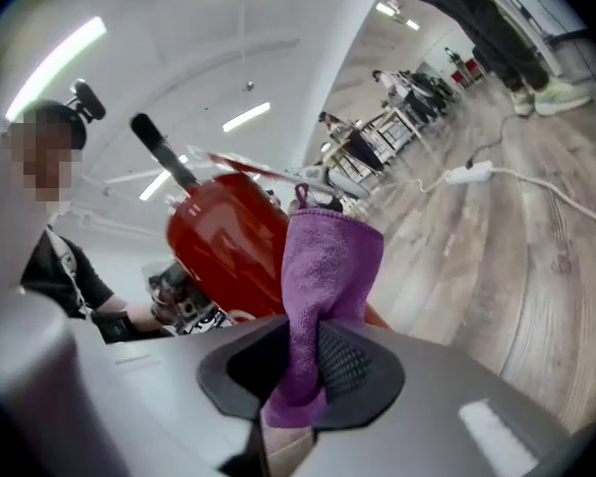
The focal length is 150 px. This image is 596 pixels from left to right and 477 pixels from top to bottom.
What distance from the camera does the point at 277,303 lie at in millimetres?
142

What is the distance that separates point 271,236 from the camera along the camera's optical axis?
14.3 centimetres

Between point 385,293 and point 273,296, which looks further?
point 385,293

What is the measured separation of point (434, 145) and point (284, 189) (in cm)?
156.6

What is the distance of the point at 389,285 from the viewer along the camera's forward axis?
419mm

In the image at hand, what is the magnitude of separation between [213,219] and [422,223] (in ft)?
2.201

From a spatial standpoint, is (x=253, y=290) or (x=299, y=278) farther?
(x=253, y=290)

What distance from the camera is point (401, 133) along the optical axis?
3029 mm

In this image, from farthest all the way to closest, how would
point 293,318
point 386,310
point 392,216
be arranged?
point 392,216 > point 386,310 > point 293,318

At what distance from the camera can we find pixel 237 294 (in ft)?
0.481

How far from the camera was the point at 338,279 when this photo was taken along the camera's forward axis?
104mm

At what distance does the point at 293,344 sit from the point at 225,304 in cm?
9.7

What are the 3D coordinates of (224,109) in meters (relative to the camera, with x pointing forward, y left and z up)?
(2.855, 1.784, 3.058)

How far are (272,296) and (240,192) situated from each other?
10.5 centimetres

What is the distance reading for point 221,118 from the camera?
9.968 feet

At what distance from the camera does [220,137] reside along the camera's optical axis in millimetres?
3566

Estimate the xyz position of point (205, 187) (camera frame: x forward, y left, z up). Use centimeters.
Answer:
(14.4, 9.6, 5.3)
